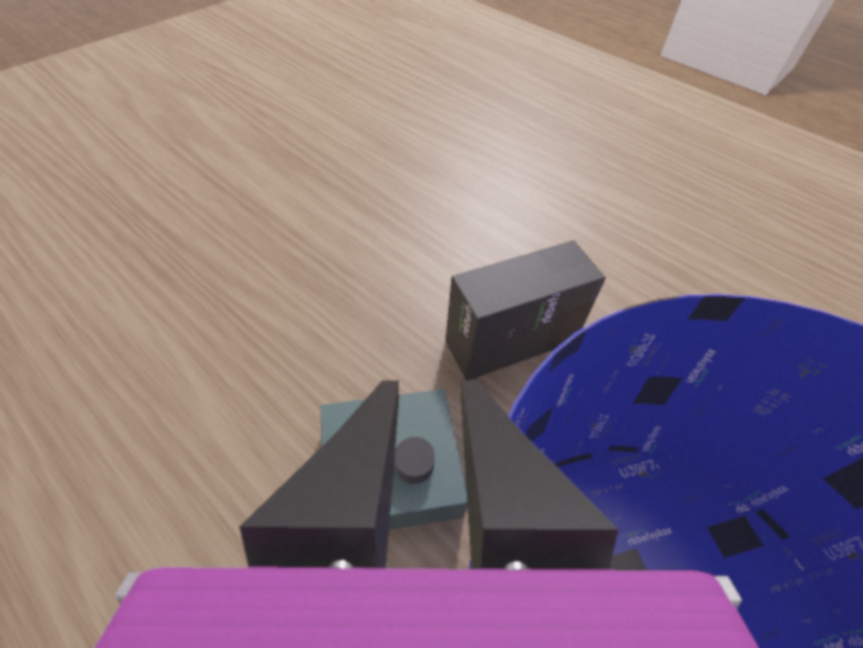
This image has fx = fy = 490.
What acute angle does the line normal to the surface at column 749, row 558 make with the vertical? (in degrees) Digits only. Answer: 0
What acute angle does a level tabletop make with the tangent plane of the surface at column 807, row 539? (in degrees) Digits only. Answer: 83
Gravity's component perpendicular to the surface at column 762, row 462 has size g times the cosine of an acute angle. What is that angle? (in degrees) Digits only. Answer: 84
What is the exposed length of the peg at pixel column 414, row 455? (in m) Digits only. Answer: 0.013
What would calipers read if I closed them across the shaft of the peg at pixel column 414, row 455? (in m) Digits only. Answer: 0.022
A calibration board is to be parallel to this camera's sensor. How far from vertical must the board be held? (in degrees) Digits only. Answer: 53
